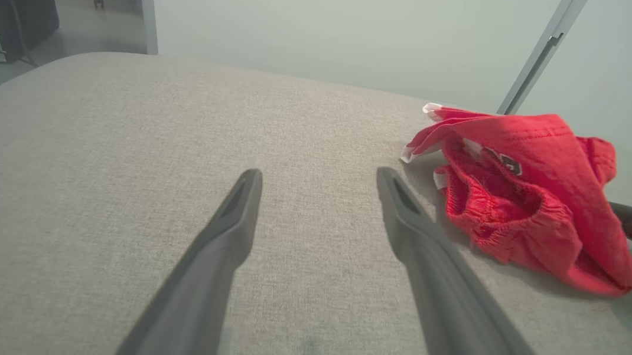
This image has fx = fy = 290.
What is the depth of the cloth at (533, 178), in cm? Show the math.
Actual size ~ 12.1 cm
Edges: (504, 261), (556, 115)
Size in the image = sqrt((556 - 504)**2 + (261 - 115)**2) = 155 px
Distance = focal length * actual size / size in the image = 290 * 12.1 / 155 = 22.6 cm
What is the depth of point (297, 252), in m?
0.199
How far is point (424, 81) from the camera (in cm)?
79.8
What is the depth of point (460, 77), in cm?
79.6
